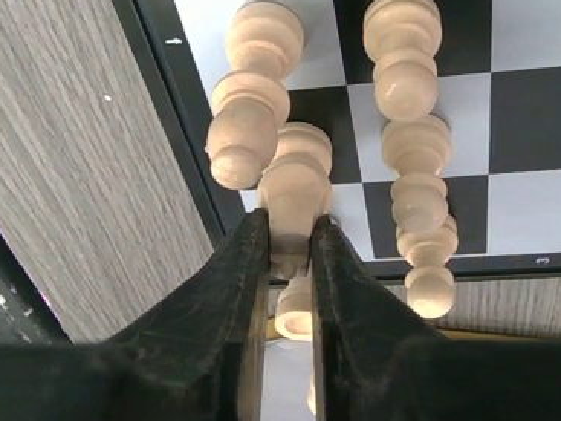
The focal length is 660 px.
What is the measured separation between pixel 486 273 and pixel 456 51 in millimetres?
80

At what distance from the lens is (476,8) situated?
12.9cm

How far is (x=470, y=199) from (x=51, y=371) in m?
0.15

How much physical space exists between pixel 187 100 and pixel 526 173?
0.280ft

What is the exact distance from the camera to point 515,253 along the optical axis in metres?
0.18

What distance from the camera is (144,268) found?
0.24 metres

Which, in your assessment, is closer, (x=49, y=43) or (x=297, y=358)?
(x=49, y=43)

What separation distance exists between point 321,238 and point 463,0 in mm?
55

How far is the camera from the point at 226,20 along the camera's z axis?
13.8cm

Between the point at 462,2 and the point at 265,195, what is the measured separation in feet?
0.19

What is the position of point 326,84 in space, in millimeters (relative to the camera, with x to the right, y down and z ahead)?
(10, -28, 148)

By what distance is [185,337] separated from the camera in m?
0.08

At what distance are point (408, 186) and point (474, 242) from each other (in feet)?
0.16

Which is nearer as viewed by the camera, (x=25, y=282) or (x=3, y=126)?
(x=3, y=126)

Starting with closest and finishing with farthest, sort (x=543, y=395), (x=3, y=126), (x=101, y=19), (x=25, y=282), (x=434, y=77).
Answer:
(x=543, y=395) < (x=434, y=77) < (x=101, y=19) < (x=3, y=126) < (x=25, y=282)

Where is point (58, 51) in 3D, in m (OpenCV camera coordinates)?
(-0.057, -0.041, 0.170)

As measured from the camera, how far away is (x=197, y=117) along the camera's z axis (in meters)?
0.16

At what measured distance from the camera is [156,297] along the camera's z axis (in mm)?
250

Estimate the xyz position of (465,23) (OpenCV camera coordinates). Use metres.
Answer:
(0.038, -0.038, 0.132)

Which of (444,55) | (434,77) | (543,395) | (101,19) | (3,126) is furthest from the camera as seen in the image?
(3,126)

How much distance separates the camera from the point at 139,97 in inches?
7.03

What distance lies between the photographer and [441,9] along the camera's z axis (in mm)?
131

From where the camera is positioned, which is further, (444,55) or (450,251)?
(450,251)
